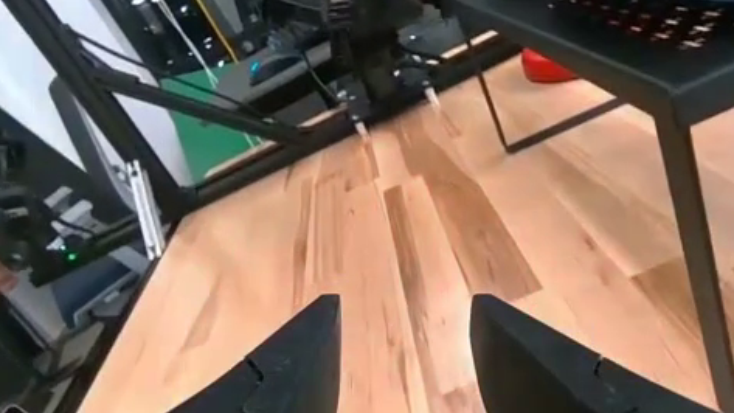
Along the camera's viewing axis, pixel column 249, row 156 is 80 cm out.
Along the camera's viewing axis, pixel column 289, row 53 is 106 cm out.
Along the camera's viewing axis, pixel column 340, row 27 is 55 cm out.
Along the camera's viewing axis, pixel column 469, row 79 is 70 cm out.
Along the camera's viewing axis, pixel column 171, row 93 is 70 cm out.
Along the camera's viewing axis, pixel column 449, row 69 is 73 cm out.
